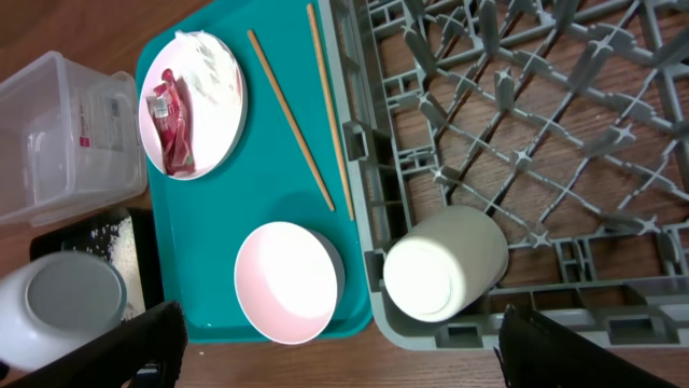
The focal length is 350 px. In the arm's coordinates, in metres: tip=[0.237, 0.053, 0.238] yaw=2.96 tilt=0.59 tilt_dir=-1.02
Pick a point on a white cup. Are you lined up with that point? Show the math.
White cup: at (446, 262)
Where the gripper would land: (430, 250)
Gap right in the image ~ 0.010 m
Gap up in the image ~ -0.006 m
Image right, in the arm's axes = (cos(yaw), sin(yaw)) = (cos(2.96), sin(2.96)) = (-0.984, 0.181)
Image up, in the arm's axes = (-sin(yaw), cos(yaw)) = (-0.181, -0.984)
Move = gap right * image right + gap up * image up = 0.010 * (-0.984, 0.181) + (-0.006) * (-0.181, -0.984) = (-0.009, 0.008) m
Target = tip + move = (0.237, 0.053) + (-0.009, 0.008) = (0.228, 0.061) m
Distance to move = sqrt((-0.009)**2 + 0.008**2) = 0.012 m
Lined up (within 0.02 m)? 0.012 < 0.02, so yes
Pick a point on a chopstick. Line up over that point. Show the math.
Chopstick: at (250, 32)
Where the gripper would land: (430, 250)
Gap right in the image ~ -0.235 m
Gap up in the image ~ 0.227 m
Image right, in the arm's axes = (cos(yaw), sin(yaw)) = (cos(2.96), sin(2.96)) = (-0.984, 0.181)
Image up, in the arm's axes = (-sin(yaw), cos(yaw)) = (-0.181, -0.984)
Move = gap right * image right + gap up * image up = -0.235 * (-0.984, 0.181) + 0.227 * (-0.181, -0.984) = (0.190, -0.266) m
Target = tip + move = (0.237, 0.053) + (0.190, -0.266) = (0.427, -0.213) m
Distance to move = sqrt(0.190**2 + (-0.266)**2) = 0.327 m
Already lined up (within 0.02 m)? 0.327 >= 0.02, so no
